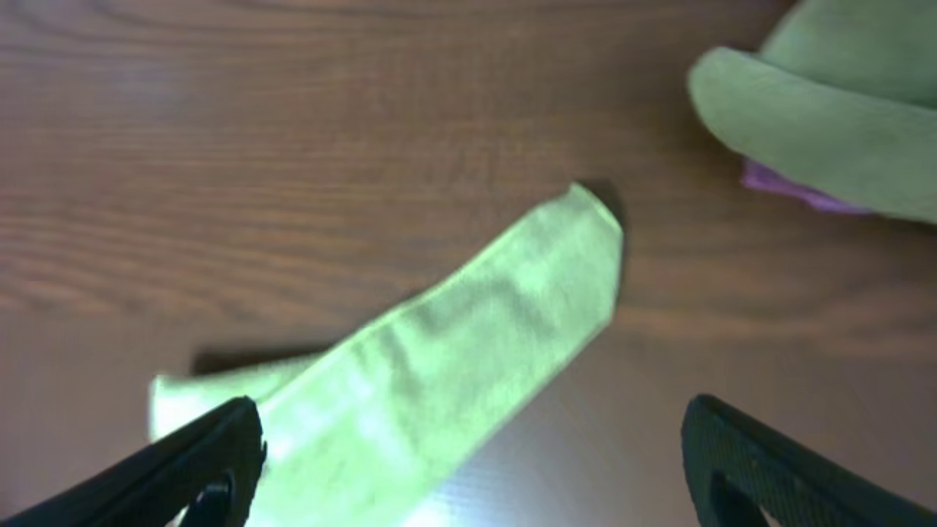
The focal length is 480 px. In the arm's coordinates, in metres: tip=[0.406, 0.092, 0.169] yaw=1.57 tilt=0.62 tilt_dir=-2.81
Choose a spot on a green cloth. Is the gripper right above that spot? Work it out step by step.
Green cloth: at (378, 412)
Spot straight below the gripper: (536, 371)
Gap right in the picture ≈ -0.093 m
Gap up in the picture ≈ -0.026 m
Picture right, in the arm's axes = (cos(yaw), sin(yaw)) = (cos(1.57), sin(1.57)) = (0.001, 1.000)
Picture up, in the arm's axes = (-sin(yaw), cos(yaw)) = (-1.000, 0.001)
Move = gap right × picture right + gap up × picture up = -0.093 × (0.001, 1.000) + (-0.026) × (-1.000, 0.001) = (0.026, -0.093) m
Target = tip + move = (0.406, 0.092) + (0.026, -0.093) = (0.432, -0.001) m
Length of the move = √(0.026² + (-0.093)²) = 0.097 m
Lined up (within 0.02 m)? 0.097 ≥ 0.02, so no
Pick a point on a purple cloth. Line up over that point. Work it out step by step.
Purple cloth: at (763, 180)
Spot straight below the gripper: (536, 371)
Gap right in the picture ≈ 0.120 m
Gap up in the picture ≈ 0.099 m
Picture right, in the arm's axes = (cos(yaw), sin(yaw)) = (cos(1.57), sin(1.57)) = (0.001, 1.000)
Picture up, in the arm's axes = (-sin(yaw), cos(yaw)) = (-1.000, 0.001)
Move = gap right × picture right + gap up × picture up = 0.120 × (0.001, 1.000) + 0.099 × (-1.000, 0.001) = (-0.099, 0.120) m
Target = tip + move = (0.406, 0.092) + (-0.099, 0.120) = (0.307, 0.212) m
Length of the move = √((-0.099)² + 0.120²) = 0.156 m
Lined up before the move (within 0.02 m)? 0.156 ≥ 0.02, so no
